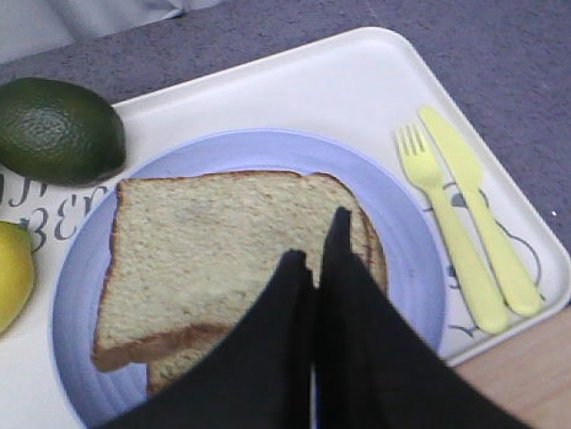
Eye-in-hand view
How far off is pixel <440, 26> from whoever took this picture? [centimetres] Digits only.

50.7

How far apart are pixel <6, 375> and pixel <440, 26> in real space, point to point? [centimetres] Digits only.

41.1

I need to know which is nearer the camera, pixel <225, 327> or pixel <210, 187>.

pixel <225, 327>

What distance separates pixel <200, 256> from the camera? [centimetres] Digits only.

32.6

